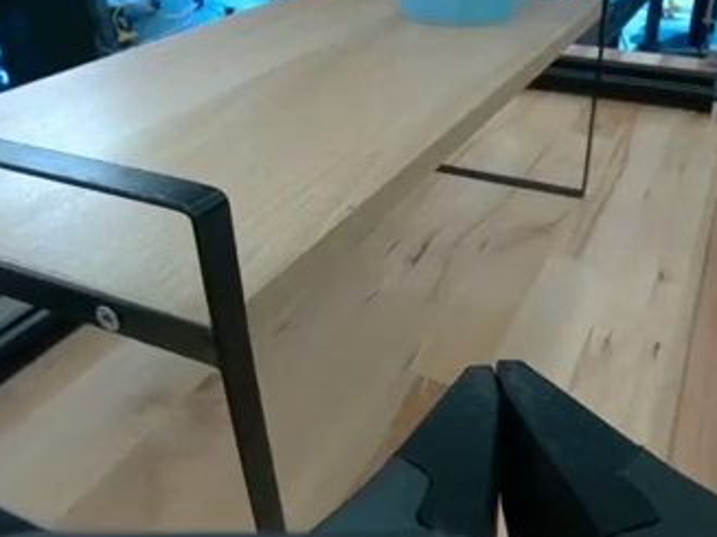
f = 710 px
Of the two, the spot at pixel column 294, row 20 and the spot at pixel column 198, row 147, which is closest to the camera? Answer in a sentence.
The spot at pixel column 198, row 147 is nearer.
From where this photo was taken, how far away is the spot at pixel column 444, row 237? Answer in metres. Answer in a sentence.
The spot at pixel column 444, row 237 sits about 0.499 meters away.
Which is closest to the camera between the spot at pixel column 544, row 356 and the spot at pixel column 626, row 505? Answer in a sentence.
The spot at pixel column 626, row 505 is nearer the lens.
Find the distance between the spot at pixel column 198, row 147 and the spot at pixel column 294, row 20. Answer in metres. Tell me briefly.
Somewhere around 0.186 meters.
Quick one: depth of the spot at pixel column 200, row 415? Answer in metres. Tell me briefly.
Estimated at 0.362 meters.
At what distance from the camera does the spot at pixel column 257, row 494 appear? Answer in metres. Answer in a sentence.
The camera is 0.199 meters from the spot at pixel column 257, row 494.
